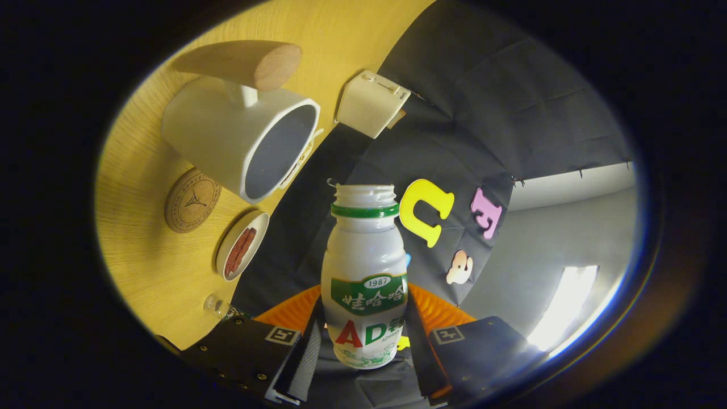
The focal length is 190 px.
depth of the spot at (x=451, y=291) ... 908 mm.
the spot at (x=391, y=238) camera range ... 101 mm.
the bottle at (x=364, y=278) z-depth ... 92 mm.
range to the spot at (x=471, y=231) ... 979 mm.
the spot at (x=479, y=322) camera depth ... 65 mm.
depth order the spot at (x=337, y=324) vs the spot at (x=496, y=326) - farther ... The spot at (x=337, y=324).
